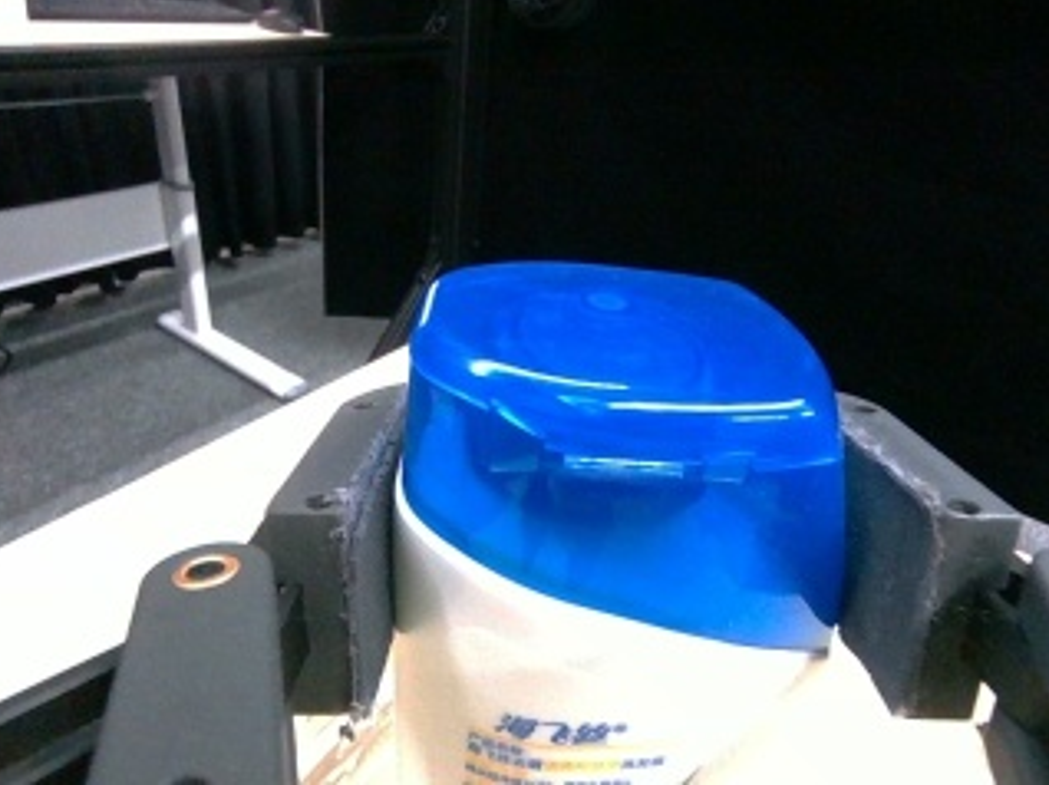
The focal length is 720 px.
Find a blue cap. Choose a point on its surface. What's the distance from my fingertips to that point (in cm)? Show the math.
Where the fingertips would meet: at (602, 437), depth ≈ 11.4 cm
Blue cap: at (625, 433), depth ≈ 7.0 cm
Forward = object depth - fingertip depth = 7.0 - 11.4 = -4.4 cm
Right of the fingertips ≈ -0.1 cm
Down from the fingertips ≈ -0.3 cm
Straight-line distance = sqrt(forward^2 + right^2 + down^2) = sqrt((-4.4)^2 + (-0.1)^2 + (-0.3)^2) = 4.4 cm
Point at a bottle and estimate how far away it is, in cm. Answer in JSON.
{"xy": [621, 502], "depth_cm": 7.0}
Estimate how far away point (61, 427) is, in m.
1.415
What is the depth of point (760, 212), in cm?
113.2
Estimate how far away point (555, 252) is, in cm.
136.5
